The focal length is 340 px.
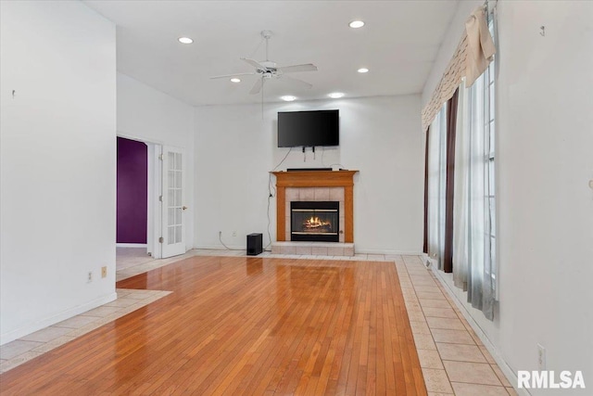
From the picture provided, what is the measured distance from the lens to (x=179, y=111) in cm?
712

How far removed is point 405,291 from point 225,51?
3926 millimetres

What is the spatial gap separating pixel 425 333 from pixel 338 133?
4.69m

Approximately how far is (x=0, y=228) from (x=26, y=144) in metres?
0.74

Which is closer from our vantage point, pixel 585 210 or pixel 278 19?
pixel 585 210

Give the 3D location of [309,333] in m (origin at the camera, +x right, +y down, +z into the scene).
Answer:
(0.12, 1.17, 2.97)

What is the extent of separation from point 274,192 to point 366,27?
4.00 metres

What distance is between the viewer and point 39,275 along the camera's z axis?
3.07 metres

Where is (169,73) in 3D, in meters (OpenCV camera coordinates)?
(-2.05, -2.00, 5.54)

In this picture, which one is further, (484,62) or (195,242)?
(195,242)

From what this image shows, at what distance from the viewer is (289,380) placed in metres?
2.21

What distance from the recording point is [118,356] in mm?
2549

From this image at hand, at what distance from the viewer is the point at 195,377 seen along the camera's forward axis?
7.35ft

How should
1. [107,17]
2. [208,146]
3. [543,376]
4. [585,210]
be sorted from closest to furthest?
[585,210], [543,376], [107,17], [208,146]

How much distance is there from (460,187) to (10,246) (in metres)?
3.81

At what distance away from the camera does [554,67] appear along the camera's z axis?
1.62m

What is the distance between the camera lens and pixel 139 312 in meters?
3.54

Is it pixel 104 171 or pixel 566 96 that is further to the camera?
pixel 104 171

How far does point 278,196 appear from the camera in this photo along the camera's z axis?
7.27 metres

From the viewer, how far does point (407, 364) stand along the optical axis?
2.42 m

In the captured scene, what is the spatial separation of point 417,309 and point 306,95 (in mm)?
4675

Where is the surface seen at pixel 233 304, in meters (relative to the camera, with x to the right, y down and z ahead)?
(-0.70, 1.17, 3.77)

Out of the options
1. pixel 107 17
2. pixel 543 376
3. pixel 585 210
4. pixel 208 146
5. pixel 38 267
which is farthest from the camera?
pixel 208 146
